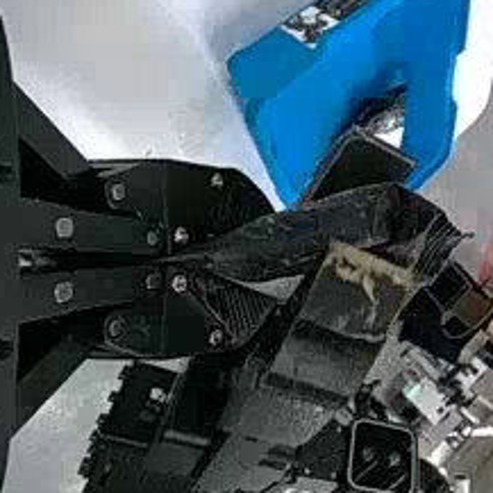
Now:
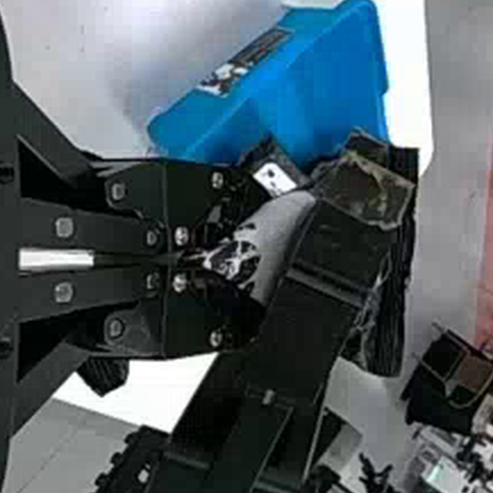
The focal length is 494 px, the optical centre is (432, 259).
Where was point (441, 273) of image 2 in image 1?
[460, 206]
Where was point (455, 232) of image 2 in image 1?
[482, 168]
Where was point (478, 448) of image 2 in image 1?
[460, 376]
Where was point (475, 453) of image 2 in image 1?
[457, 380]
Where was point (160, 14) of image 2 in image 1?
out of view
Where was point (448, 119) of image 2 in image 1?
out of view
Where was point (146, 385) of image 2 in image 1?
hidden
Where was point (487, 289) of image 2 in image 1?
out of view
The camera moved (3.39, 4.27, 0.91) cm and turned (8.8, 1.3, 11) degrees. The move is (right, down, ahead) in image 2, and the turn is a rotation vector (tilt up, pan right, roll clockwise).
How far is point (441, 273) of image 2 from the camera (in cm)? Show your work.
Same point in image 1: (460, 206)
Lens distortion: small
Without the rotation = (460, 206) rotated by (-8.8, -1.3, -11) degrees = (445, 278)
Disparity in y = 278 - 273 = 5 px, too small to triangulate
Estimated depth ≈ 403.5 cm
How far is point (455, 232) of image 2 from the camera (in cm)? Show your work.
Same point in image 1: (482, 168)
Lens distortion: small
Without the rotation = (482, 168) rotated by (-8.8, -1.3, -11) degrees = (459, 238)
Disparity in y = 238 - 232 = 6 px, too small to triangulate
Estimated depth ≈ 386.0 cm
